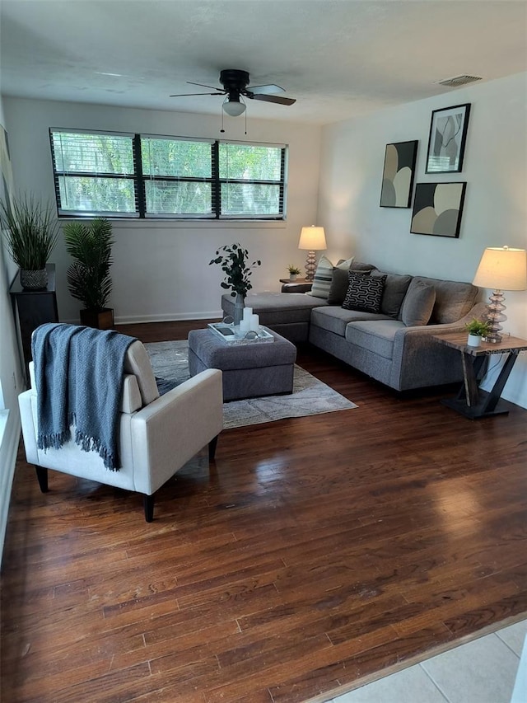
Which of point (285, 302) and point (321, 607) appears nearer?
point (321, 607)

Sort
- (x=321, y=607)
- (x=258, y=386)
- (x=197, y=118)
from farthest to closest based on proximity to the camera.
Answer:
(x=197, y=118) > (x=258, y=386) > (x=321, y=607)

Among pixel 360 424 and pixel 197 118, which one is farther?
pixel 197 118

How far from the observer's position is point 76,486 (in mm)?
2633

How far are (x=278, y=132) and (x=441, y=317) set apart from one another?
3.55 metres

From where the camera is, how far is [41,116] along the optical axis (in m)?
5.13

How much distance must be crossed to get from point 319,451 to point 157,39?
2.86 metres

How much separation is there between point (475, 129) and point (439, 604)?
3836 mm

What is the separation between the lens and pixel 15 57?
11.3 ft

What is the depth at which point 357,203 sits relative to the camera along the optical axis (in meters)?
5.79

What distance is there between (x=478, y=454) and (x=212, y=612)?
2.08 meters

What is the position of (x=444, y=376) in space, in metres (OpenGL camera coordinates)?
(1.56, -0.21, -4.04)

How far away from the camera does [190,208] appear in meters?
6.03

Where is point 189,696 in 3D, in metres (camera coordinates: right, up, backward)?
(-0.24, -1.12, -1.52)

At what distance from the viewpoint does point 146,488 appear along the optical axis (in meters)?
2.24

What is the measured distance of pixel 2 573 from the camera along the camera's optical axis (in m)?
2.01

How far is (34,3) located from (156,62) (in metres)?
1.14

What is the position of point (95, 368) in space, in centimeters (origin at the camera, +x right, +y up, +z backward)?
(-77, -8, -213)

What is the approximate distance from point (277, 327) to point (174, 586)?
3363 mm

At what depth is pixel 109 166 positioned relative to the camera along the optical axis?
555 centimetres

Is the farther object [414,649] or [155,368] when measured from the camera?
[155,368]

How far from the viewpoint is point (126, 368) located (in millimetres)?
2156

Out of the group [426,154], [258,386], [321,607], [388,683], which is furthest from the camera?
[426,154]
